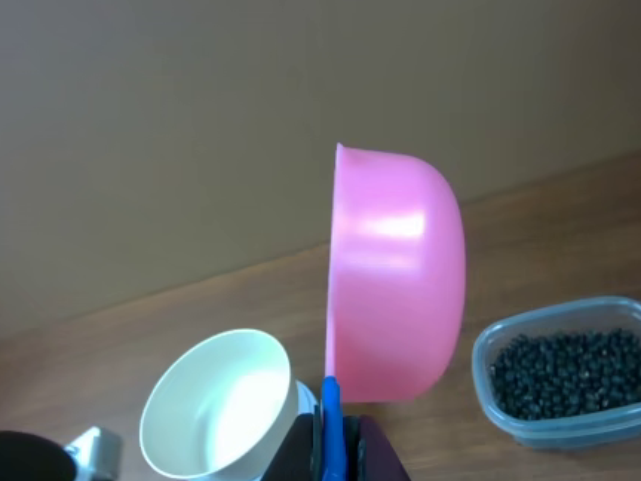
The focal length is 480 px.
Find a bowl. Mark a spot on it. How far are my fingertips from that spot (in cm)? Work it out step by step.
Where the fingertips would meet: at (336, 438), depth ~ 9.5 cm
Bowl: at (601, 313), depth ~ 43.2 cm
Ahead = object depth - fingertip depth = 43.2 - 9.5 = 33.7 cm
Right of the fingertips ~ 23.9 cm
Down from the fingertips ~ 1.2 cm
Total distance = sqrt(ahead**2 + right**2 + down**2) = sqrt(33.7**2 + 23.9**2 + 1.2**2) = 41.3 cm
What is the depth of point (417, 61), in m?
0.58
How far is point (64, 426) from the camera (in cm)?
68.9
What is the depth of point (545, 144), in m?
0.65
